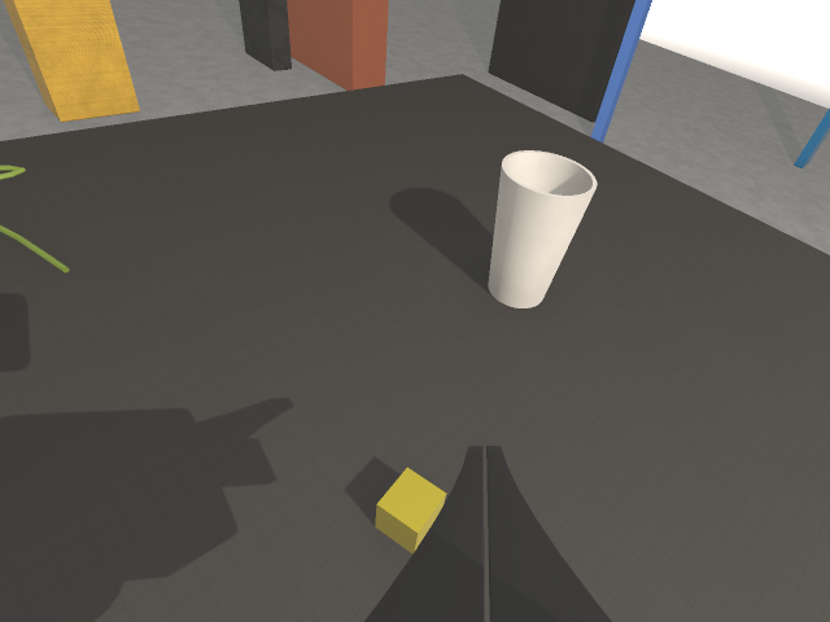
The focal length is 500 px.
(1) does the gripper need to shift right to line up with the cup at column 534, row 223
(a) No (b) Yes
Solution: (b)
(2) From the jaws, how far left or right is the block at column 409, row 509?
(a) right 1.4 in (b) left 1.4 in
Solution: (b)
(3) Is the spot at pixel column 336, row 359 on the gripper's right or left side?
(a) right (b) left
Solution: (b)
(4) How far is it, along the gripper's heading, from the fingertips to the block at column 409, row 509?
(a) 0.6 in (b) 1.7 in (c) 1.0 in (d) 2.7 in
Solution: (d)
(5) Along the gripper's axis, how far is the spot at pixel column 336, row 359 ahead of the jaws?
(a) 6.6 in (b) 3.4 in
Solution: (a)
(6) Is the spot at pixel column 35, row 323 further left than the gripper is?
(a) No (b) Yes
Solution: (b)
